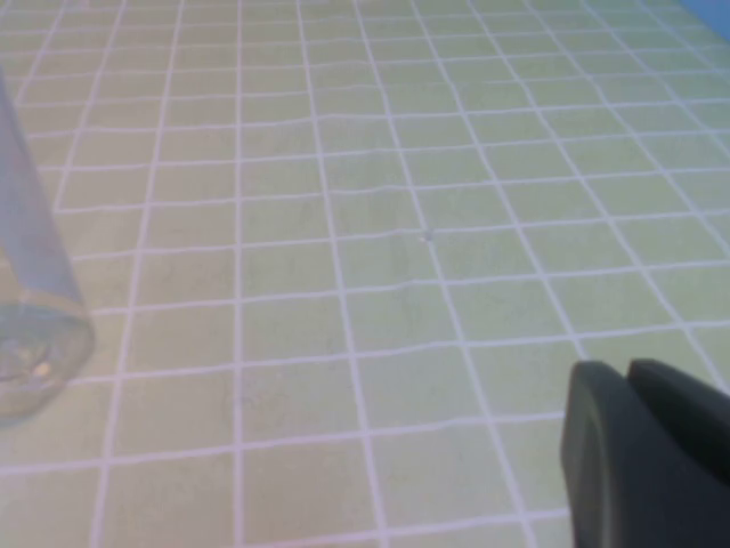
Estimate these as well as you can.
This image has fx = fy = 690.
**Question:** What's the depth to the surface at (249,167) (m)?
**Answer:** It's roughly 0.421 m from the lens.

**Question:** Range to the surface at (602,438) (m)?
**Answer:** It's 0.091 m away.

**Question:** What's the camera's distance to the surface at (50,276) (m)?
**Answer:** Looks like 0.323 m.

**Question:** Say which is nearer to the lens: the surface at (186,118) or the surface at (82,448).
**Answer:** It looks like the surface at (82,448) is nearer.

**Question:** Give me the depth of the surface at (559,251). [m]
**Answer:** Roughly 0.364 m from the viewpoint.

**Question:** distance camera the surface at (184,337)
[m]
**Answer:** I'd say 0.320 m.

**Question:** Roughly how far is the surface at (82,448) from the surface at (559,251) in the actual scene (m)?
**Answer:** It comes to 0.245 m.

